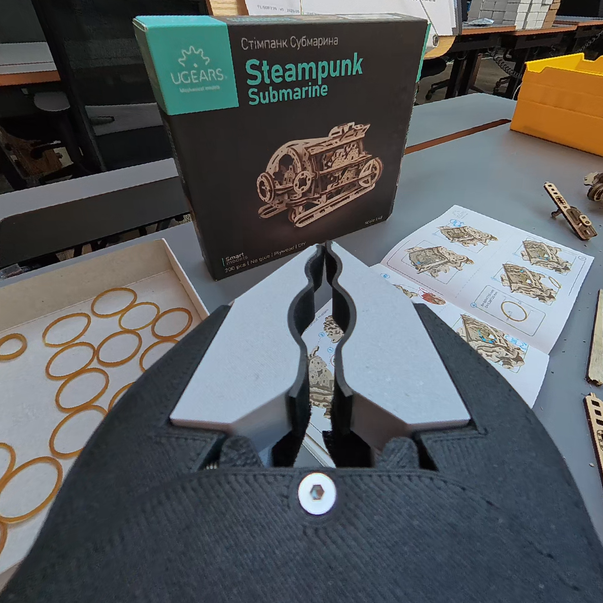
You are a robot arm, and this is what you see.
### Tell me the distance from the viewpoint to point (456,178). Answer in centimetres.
39.2 centimeters

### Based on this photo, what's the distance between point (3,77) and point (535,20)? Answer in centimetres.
356.9 centimeters

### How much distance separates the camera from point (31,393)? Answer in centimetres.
21.0 centimeters

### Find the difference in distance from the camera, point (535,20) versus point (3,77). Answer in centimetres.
125.3 centimeters

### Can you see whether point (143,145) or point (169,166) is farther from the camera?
point (143,145)

